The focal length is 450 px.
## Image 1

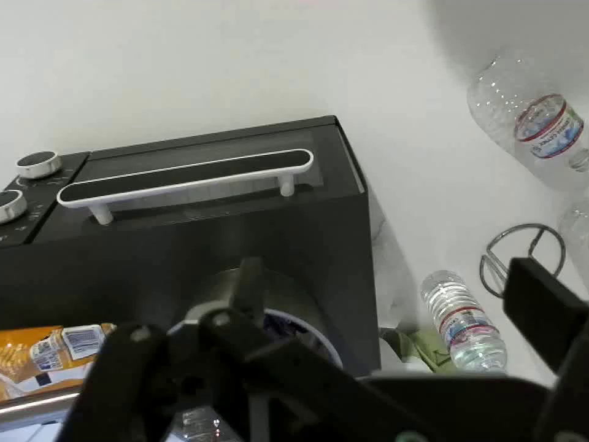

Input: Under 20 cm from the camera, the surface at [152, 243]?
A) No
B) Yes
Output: A
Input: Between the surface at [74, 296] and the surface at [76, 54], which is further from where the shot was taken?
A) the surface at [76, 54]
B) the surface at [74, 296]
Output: A
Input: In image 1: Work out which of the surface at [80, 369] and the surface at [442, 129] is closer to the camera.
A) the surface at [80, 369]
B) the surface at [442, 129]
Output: A
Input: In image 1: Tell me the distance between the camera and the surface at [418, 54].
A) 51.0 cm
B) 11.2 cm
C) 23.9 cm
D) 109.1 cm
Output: A
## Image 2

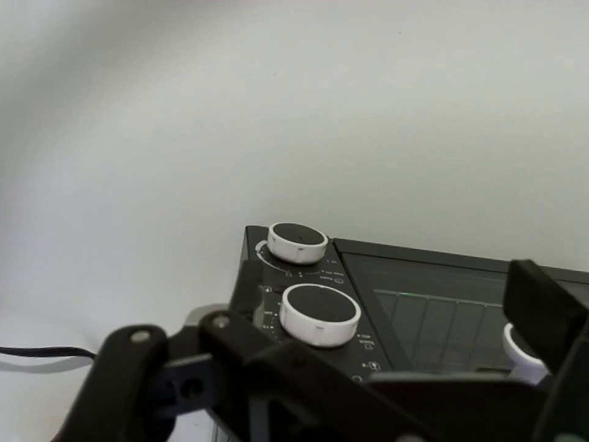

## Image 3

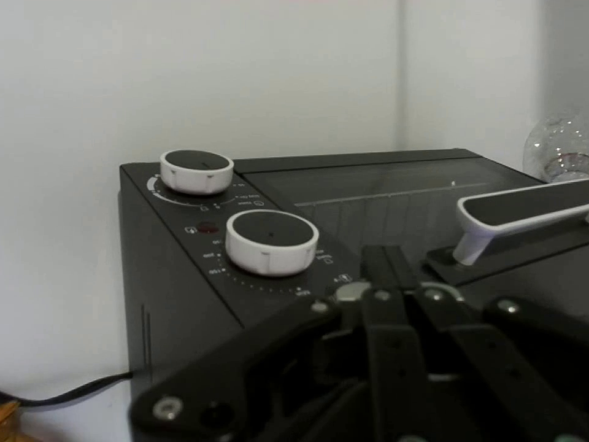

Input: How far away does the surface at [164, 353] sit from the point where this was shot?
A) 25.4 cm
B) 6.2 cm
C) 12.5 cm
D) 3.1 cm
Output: A
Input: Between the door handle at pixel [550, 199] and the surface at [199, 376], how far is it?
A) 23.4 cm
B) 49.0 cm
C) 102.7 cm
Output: A
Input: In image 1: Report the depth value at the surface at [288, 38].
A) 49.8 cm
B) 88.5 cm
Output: A
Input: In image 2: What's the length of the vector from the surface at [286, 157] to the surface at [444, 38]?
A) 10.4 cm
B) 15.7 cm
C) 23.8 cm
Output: B
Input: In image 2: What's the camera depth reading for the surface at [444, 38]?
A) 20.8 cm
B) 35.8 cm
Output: B
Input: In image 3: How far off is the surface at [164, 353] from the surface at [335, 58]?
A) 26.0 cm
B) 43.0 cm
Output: A
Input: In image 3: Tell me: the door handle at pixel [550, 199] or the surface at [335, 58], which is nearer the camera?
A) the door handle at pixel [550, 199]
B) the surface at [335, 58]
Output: A
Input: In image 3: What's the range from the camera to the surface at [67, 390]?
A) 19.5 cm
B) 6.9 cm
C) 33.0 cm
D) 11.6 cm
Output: C
